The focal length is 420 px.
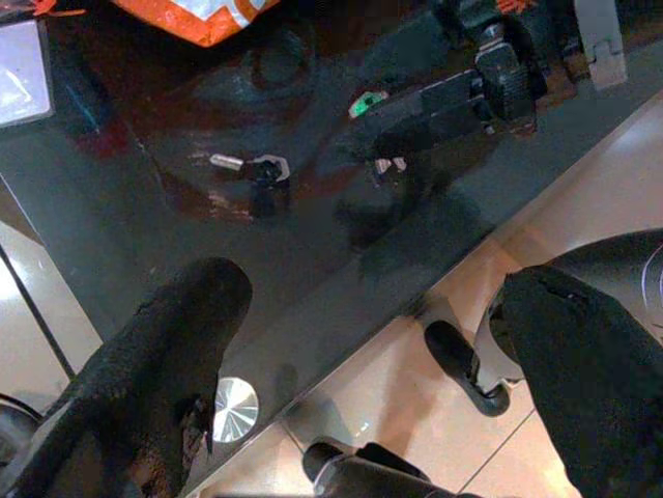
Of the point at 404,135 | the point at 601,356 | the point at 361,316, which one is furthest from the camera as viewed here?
the point at 361,316

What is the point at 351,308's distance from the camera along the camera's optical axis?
22.6 centimetres

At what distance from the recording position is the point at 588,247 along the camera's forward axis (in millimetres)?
357

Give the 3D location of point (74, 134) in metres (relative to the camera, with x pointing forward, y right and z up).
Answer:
(0.253, -0.158, 0.071)

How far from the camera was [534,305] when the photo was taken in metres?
0.089

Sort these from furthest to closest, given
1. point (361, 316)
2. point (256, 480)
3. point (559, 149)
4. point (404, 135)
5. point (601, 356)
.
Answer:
point (256, 480) → point (559, 149) → point (361, 316) → point (404, 135) → point (601, 356)

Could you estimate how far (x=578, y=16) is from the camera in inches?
4.82

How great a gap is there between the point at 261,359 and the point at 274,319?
0.022m

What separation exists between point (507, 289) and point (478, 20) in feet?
0.314

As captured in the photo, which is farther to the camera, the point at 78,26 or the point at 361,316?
the point at 78,26

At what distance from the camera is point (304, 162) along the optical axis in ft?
0.825

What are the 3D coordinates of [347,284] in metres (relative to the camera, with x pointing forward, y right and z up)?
(0.230, 0.008, -0.018)

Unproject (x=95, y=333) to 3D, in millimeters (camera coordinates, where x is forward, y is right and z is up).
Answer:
(217, -124, -43)

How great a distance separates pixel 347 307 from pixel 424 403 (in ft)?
1.862

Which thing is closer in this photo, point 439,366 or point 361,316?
point 361,316

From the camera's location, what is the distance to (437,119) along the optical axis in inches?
6.63

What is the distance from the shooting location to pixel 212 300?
3.31 inches

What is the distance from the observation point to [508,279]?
10.3 centimetres

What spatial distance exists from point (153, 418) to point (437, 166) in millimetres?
224

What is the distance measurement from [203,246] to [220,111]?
3.53 inches

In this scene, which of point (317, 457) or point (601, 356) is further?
point (317, 457)

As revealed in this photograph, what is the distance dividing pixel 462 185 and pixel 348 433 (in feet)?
1.869

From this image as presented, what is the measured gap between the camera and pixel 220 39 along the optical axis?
0.276 meters
